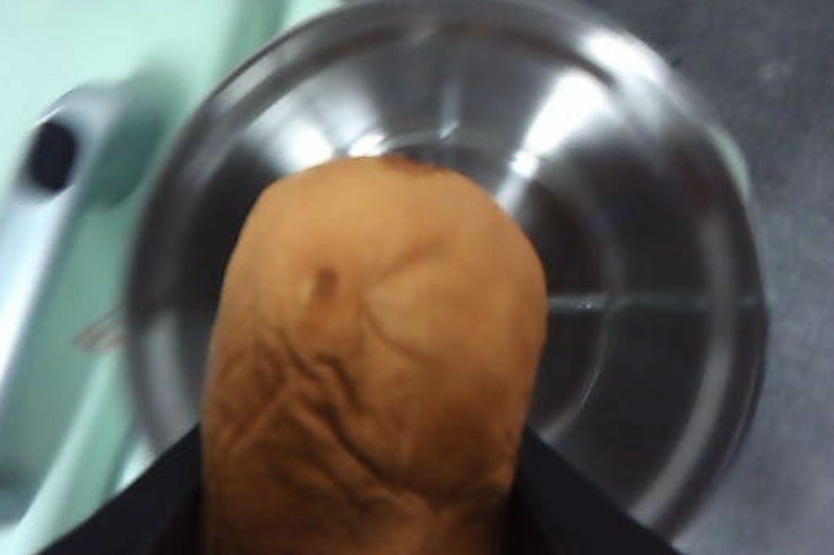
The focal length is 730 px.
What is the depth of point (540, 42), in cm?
16.9
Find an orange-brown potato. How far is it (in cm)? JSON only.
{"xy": [378, 337], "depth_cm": 7.9}
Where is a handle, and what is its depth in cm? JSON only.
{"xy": [12, 377], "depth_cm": 20.8}
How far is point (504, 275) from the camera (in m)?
0.087
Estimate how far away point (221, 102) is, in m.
0.174
